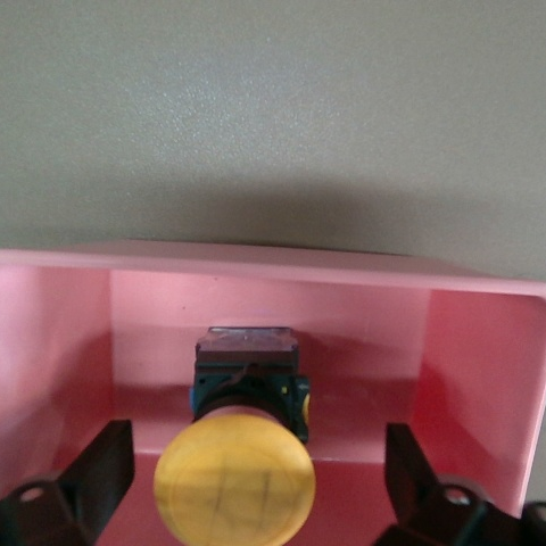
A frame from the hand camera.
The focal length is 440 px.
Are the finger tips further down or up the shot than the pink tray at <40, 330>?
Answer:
down
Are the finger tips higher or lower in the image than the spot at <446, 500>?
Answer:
higher
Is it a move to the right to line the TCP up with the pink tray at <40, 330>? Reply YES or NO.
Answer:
NO
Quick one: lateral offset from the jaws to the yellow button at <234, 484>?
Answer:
0.3 centimeters left
